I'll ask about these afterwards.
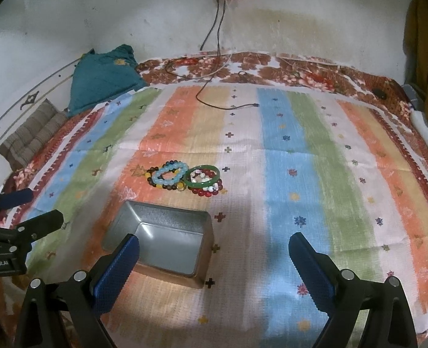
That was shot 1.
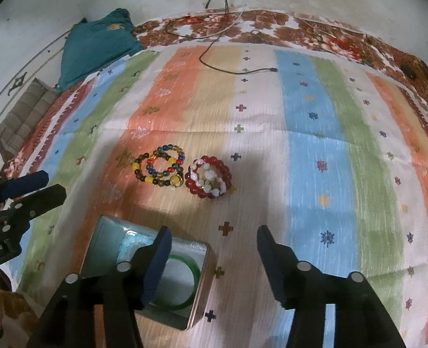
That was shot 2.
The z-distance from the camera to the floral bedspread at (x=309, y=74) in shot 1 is 0.735 meters.
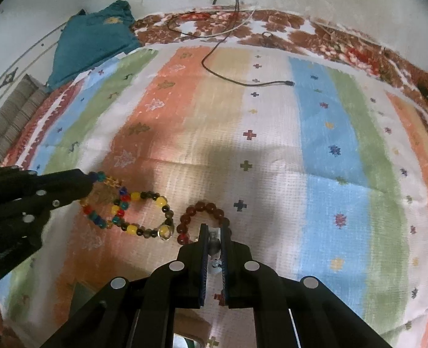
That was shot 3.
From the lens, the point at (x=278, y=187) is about 0.234 meters away.
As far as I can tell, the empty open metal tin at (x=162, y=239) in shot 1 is 0.281 meters from the camera.
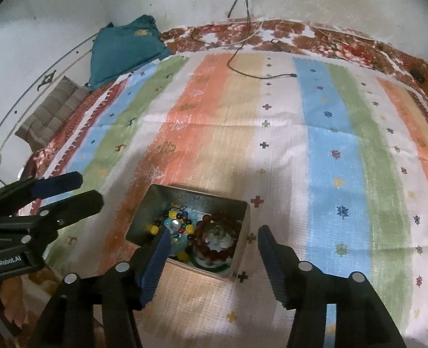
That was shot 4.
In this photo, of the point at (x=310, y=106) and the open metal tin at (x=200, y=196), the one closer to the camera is the open metal tin at (x=200, y=196).
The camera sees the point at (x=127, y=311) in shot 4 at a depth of 0.047 meters.
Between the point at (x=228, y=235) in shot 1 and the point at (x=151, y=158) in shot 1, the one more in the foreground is the point at (x=228, y=235) in shot 1.
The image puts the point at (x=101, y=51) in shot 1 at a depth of 0.908 meters.
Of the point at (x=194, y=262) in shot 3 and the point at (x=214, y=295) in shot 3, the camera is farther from the point at (x=214, y=295) in shot 3.
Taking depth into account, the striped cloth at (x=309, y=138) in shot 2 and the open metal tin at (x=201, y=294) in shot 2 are 0.284 meters apart.
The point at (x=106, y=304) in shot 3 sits 0.048 meters from the camera.
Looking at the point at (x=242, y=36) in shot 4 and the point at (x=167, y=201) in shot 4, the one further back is the point at (x=242, y=36) in shot 4.
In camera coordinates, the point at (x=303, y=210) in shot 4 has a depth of 0.252 meters.
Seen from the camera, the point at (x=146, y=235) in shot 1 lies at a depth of 0.288 meters.
